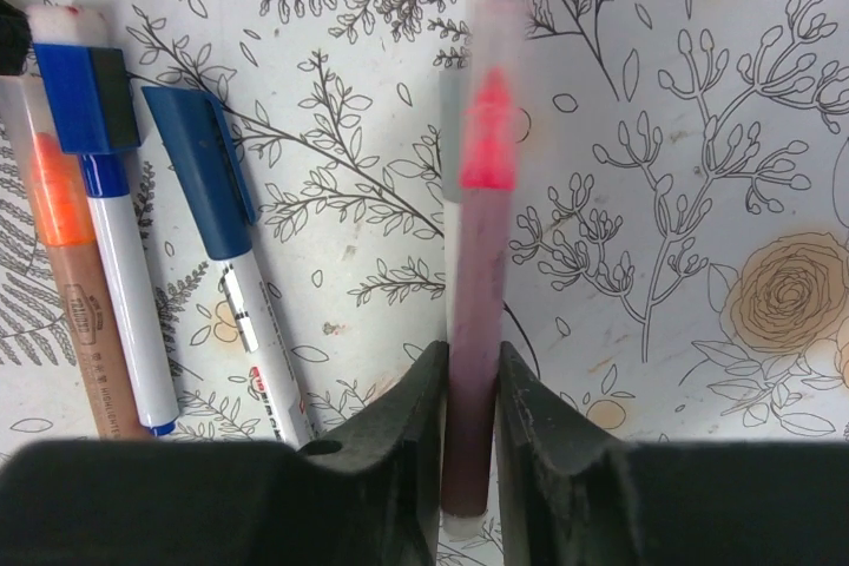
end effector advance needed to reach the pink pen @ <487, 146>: 2 cm
